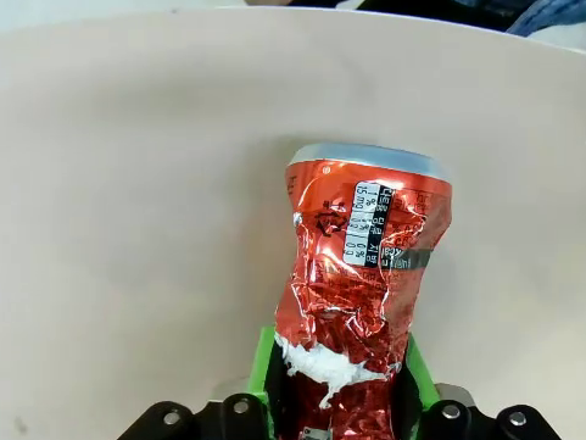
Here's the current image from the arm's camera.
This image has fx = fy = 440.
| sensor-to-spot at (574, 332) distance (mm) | 192 |
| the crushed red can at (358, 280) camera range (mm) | 122 |
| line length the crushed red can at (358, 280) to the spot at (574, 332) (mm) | 151 |
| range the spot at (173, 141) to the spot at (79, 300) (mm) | 71 |
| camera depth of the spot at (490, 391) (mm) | 188 |
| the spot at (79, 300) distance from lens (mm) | 157 |
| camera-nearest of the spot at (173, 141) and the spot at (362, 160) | spot at (362, 160) |
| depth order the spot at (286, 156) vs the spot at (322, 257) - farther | spot at (286, 156) |
